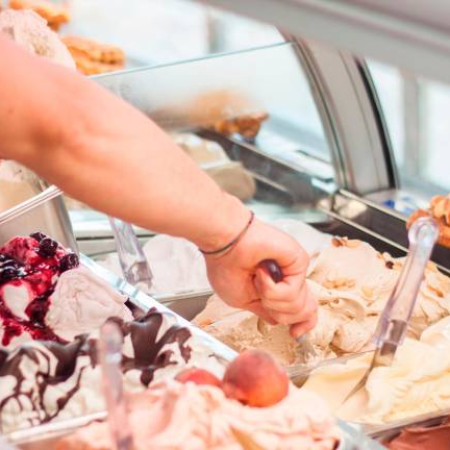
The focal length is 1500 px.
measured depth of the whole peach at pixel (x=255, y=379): 1.36 m
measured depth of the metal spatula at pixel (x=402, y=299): 1.49 m
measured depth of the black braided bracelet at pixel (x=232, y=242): 1.53 m
